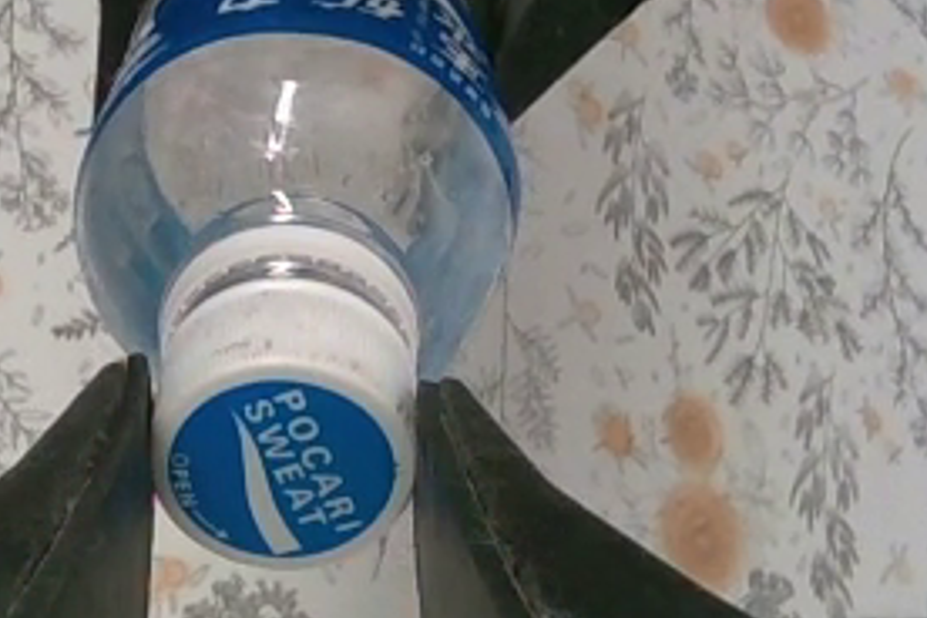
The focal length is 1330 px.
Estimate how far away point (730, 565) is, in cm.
51.9
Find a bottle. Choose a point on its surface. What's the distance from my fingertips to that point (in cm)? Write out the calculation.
Where the fingertips would meet: at (290, 407), depth: about 14.9 cm
Bottle: at (293, 193), depth: about 16.9 cm
Ahead = object depth - fingertip depth = 16.9 - 14.9 = 2.0 cm
Right of the fingertips: about 0.0 cm
Down from the fingertips: about -2.5 cm
Total distance = sqrt(ahead^2 + right^2 + down^2) = sqrt(2.0^2 + 0.0^2 + (-2.5)^2) = 3.2 cm
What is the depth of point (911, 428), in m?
0.579
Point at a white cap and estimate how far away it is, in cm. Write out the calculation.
Pixel: (287, 327)
Edge pixels: (159, 392), (414, 399)
Size in pixels = sqrt((414 - 159)^2 + (399 - 392)^2) = 255 px
True size: about 2.7 cm
Depth = focal length * true size / size in pixels = 1330 * 2.7 / 255 = 14.1 cm
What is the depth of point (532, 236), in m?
0.529
